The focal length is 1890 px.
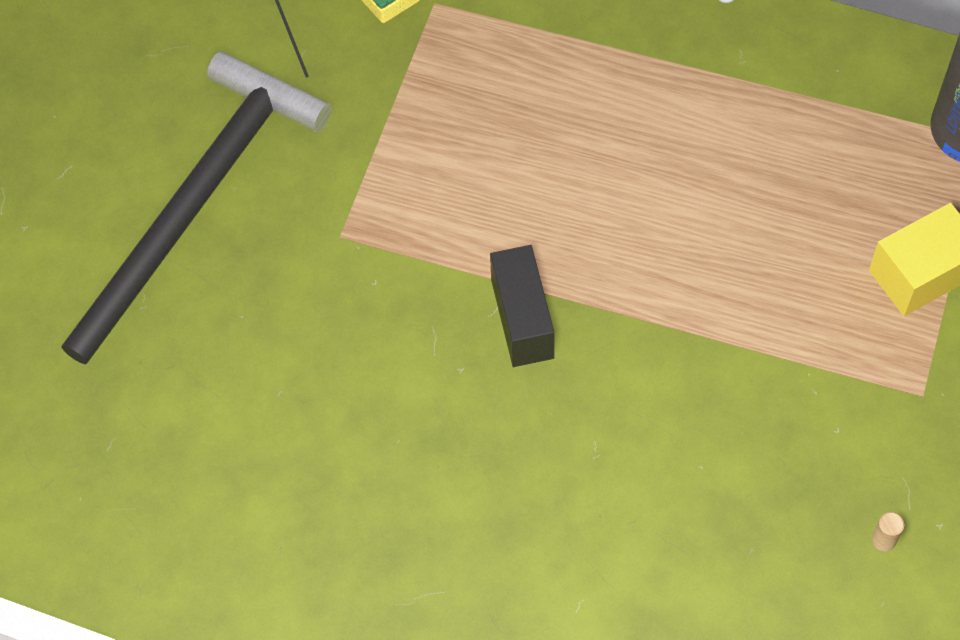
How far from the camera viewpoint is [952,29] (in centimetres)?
241.3

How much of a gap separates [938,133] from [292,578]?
2.126 ft

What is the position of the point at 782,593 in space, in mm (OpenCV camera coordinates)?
(228, 206, 1425)

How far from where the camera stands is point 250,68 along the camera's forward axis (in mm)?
1622

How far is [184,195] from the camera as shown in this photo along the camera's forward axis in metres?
1.567

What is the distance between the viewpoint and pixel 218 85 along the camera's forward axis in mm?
1645

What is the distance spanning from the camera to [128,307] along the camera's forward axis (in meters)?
1.541

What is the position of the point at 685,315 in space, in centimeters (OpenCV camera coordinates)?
(16.7, -0.4, 153.1)

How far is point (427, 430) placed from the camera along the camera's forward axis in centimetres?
149.4

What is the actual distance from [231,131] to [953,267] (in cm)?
60.4

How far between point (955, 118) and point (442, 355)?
1.510 feet

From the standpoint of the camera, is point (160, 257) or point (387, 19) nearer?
point (160, 257)

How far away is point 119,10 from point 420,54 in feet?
0.901

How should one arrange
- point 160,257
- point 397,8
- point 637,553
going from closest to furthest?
point 637,553 → point 160,257 → point 397,8

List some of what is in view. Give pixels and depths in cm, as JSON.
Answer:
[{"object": "block", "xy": [920, 260], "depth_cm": 149.3}, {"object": "cylinder", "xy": [887, 531], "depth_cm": 140.5}]

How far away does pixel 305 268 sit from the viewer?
1562 millimetres

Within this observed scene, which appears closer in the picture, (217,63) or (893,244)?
(893,244)

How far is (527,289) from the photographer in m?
1.490
